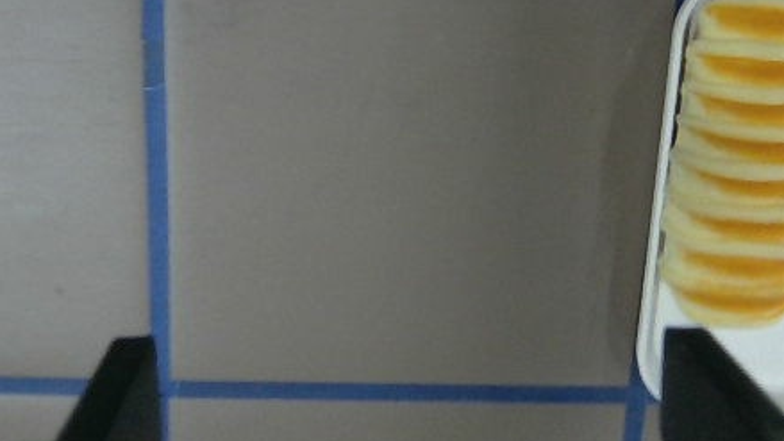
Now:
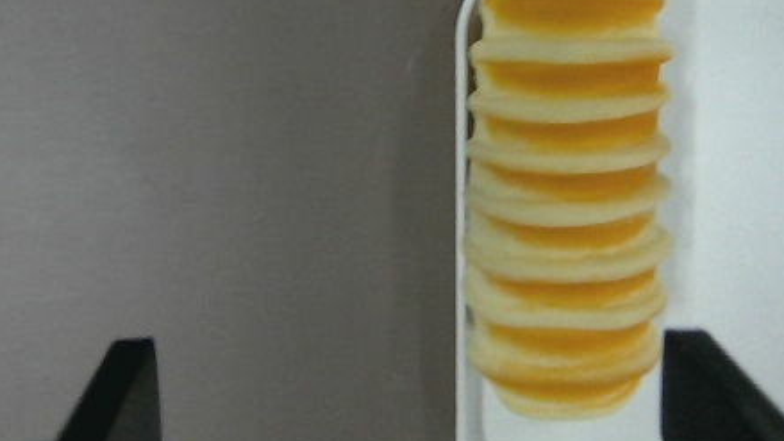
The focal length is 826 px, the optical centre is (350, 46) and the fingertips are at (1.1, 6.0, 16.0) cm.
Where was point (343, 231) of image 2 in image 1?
[563, 179]
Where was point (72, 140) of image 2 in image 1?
[362, 97]
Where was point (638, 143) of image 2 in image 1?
out of view
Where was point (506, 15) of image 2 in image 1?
[725, 21]
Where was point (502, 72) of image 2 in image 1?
[721, 64]
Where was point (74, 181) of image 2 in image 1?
[360, 130]
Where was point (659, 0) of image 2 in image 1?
out of view
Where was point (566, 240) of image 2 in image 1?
[757, 191]
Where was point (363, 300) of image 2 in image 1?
[572, 234]
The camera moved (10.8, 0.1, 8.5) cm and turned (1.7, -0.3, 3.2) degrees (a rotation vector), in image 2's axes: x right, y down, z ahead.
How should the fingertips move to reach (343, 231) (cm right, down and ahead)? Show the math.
Same point in image 1: (563, 179)
Lens distortion: small
Without the rotation = (563, 179) rotated by (-1.7, 0.3, -3.2) degrees = (577, 192)
Parallax in x = 577 - 343 = 234 px
Pixels from centre = 577 - 350 = 227 px
Depth = (focal length × move right - pixels from centre × move ahead) / parallax = (826 × 10.8 - 227 × 8.5) / 234 = (8920.8 - 1929.5) / 234 = 6991.3 / 234 = 29.9 cm
Right of the camera = (x - centre x) × depth / focal length = (343 - 350) × 29.9 / 826 = -0.3 cm
Down from the camera = (y - centre y) × depth / focal length = (231 - 46) × 29.9 / 826 = 6.7 cm
From the fingertips = (right, down, depth) - fingertips = (-0.3, 6.7, 29.9) - (1.1, 6.0, 16.0) = (-1.4, 0.7, 13.9) cm
Between the fingers? no
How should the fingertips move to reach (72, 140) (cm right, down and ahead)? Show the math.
Same point in image 1: (362, 97)
Lens distortion: small
Without the rotation = (362, 97) rotated by (-1.7, 0.3, -3.2) degrees = (370, 121)
Parallax in x = 370 - 72 = 298 px
Pixels from centre = 370 - 350 = 20 px
Depth = (focal length × move right - pixels from centre × move ahead) / parallax = (826 × 10.8 - 20 × 8.5) / 298 = (8920.8 - 170) / 298 = 8750.8 / 298 = 29.4 cm
Right of the camera = (x - centre x) × depth / focal length = (72 - 350) × 29.4 / 826 = -9.9 cm
Down from the camera = (y - centre y) × depth / focal length = (140 - 46) × 29.4 / 826 = 3.3 cm
From the fingertips = (right, down, depth) - fingertips = (-9.9, 3.3, 29.4) - (1.1, 6.0, 16.0) = (-11.0, -2.7, 13.4) cm
Between the fingers? no
